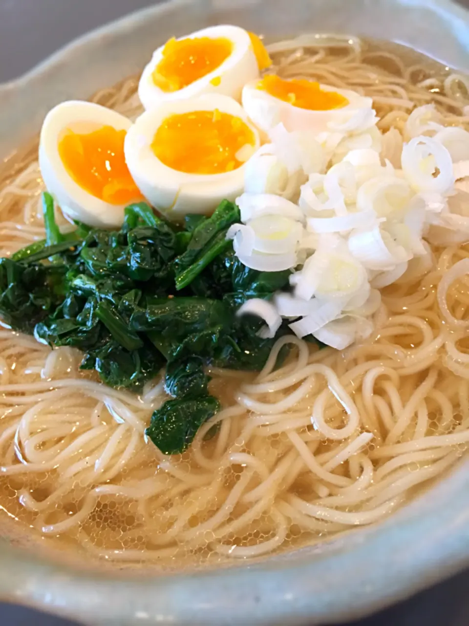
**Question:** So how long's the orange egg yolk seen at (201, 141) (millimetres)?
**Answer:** 38 mm.

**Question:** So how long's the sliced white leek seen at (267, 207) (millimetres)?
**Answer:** 22 mm.

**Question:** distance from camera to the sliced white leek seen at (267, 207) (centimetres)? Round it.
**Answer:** 26 cm.

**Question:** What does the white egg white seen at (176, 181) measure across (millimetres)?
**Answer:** 42 mm.

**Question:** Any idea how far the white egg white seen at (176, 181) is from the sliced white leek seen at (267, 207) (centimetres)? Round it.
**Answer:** 4 cm.

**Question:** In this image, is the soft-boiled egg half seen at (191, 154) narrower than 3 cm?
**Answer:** No.

